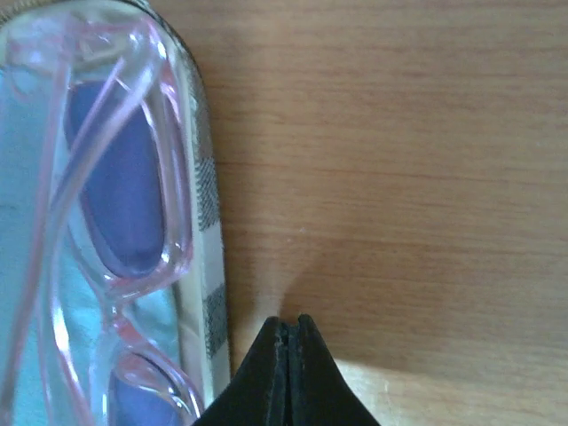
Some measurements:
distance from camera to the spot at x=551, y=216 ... 3.1 inches
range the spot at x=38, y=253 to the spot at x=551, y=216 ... 5.2 inches
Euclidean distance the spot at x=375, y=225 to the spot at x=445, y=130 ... 1.1 inches
